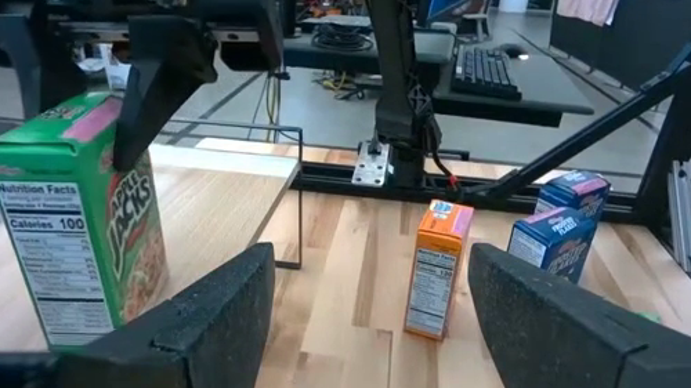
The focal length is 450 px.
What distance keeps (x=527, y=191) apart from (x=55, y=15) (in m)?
0.65

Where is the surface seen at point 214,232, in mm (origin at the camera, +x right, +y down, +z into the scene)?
(-102, 30, 348)

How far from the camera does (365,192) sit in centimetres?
71.1

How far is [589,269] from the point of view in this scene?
0.57m

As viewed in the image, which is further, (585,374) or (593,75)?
(593,75)

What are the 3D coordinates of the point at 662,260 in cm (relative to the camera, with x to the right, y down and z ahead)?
(41.8, 8.7, 59.9)

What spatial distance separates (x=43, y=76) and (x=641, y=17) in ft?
15.88

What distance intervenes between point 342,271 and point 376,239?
8.6 centimetres

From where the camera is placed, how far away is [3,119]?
3157mm

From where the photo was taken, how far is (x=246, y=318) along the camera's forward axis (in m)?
0.08

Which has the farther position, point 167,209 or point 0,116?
point 0,116

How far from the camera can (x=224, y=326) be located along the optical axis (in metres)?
0.07

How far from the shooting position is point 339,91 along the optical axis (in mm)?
4203

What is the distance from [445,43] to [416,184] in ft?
2.05

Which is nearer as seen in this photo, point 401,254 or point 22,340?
point 22,340

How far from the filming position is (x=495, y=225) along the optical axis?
0.66m

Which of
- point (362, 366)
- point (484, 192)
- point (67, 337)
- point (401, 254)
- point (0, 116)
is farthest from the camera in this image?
point (0, 116)

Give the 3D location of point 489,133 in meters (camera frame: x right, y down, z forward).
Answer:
(1.023, -0.433, 3.195)

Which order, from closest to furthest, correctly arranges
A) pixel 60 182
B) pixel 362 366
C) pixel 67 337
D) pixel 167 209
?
pixel 60 182, pixel 67 337, pixel 167 209, pixel 362 366

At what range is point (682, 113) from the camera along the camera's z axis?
0.59m

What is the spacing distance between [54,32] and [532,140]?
3.25 m

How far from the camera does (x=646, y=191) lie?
2.143ft

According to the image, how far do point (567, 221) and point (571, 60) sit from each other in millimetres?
5627
